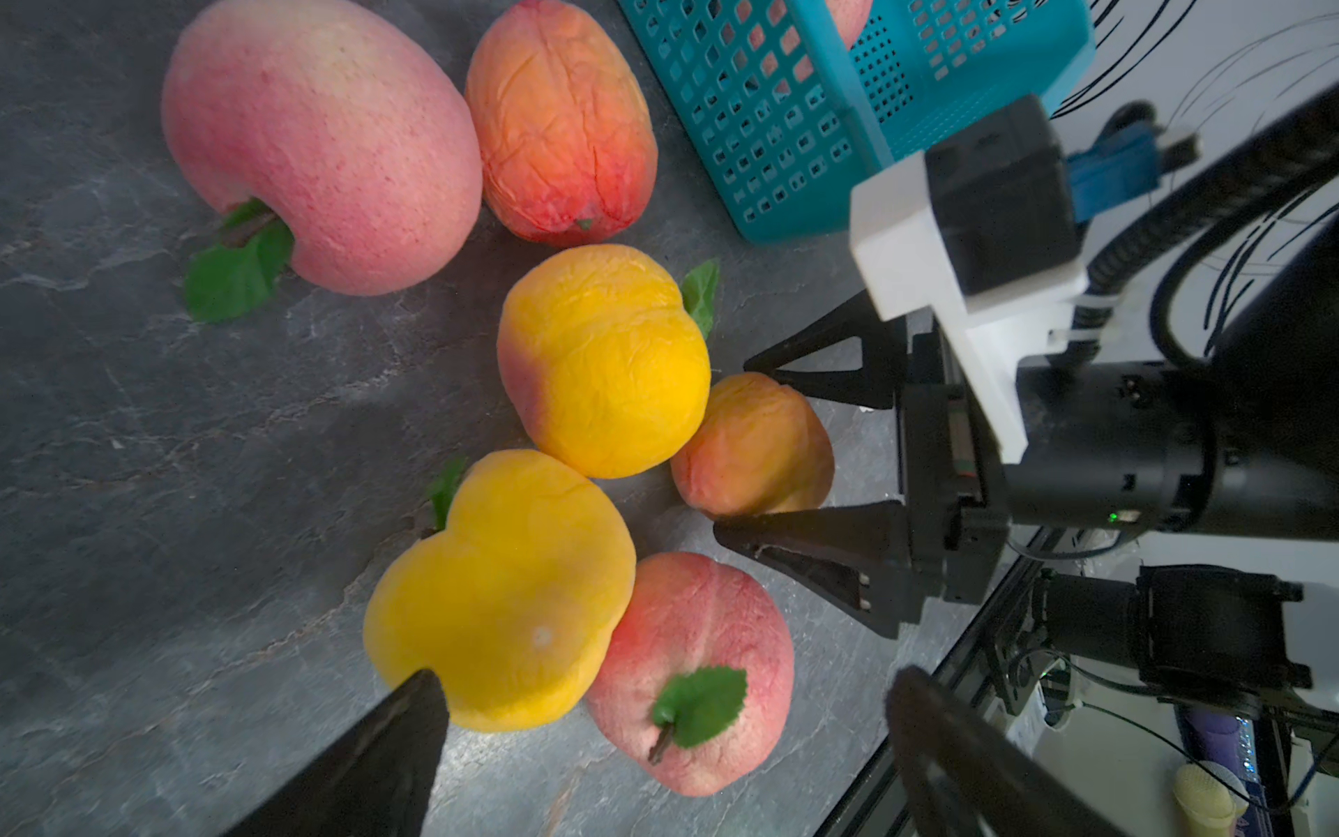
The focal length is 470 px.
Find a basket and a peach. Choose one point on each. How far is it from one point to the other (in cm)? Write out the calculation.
Basket: at (802, 114), depth ≈ 19.1 cm
Peach: at (314, 117), depth ≈ 10.9 cm
Gap across the image ≈ 14.7 cm
Depth gap = 19.1 - 10.9 = 8.2 cm
Distance = √(gap across the image² + depth gap²) = √(14.7² + 8.2²) = 16.8 cm
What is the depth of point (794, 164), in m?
0.210
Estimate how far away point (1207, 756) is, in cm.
63.5
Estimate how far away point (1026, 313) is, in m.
0.132
